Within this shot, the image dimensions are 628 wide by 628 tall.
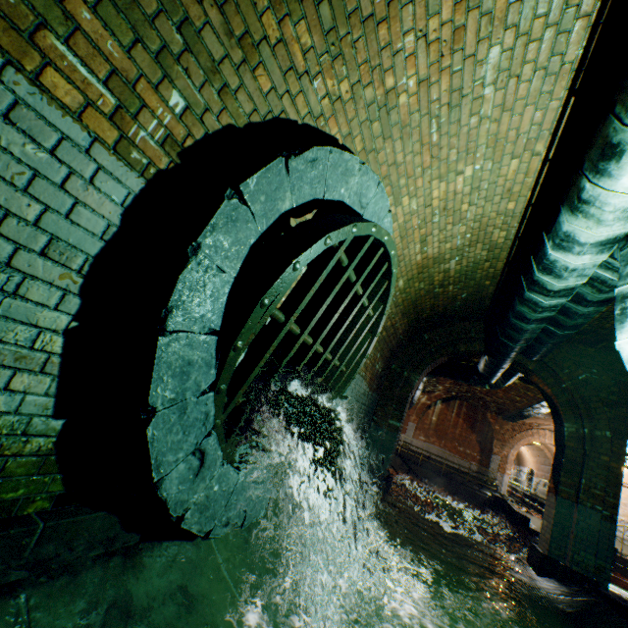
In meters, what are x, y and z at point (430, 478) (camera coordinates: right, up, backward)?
(6.57, -9.29, -17.75)

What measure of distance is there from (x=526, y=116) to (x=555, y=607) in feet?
21.7

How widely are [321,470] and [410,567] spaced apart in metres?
1.77

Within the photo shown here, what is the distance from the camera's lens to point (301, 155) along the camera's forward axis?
206 cm

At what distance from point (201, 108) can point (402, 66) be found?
166 cm

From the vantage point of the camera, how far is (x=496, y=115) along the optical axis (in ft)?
9.63

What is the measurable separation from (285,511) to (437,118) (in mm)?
4304

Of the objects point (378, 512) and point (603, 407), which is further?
point (603, 407)

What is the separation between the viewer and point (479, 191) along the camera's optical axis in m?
3.82

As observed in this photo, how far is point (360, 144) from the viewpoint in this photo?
2762 mm

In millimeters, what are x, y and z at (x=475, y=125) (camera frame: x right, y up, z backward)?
(1548, 1812, -3012)

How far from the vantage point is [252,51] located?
1789mm

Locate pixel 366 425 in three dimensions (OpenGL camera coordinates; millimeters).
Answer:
(1267, -2688, -7578)

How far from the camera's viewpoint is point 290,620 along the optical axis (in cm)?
229

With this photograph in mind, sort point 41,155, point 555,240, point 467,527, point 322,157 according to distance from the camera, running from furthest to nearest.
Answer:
point 467,527, point 555,240, point 322,157, point 41,155

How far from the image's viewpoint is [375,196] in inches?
120

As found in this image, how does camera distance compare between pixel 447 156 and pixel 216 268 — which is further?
pixel 447 156

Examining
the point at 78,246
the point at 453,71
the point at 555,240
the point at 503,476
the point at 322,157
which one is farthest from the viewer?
the point at 503,476

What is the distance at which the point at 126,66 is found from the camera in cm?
136

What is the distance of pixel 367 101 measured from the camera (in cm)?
249

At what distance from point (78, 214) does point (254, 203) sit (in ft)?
2.85

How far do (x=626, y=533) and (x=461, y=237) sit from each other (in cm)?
2162

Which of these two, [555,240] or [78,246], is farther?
[555,240]
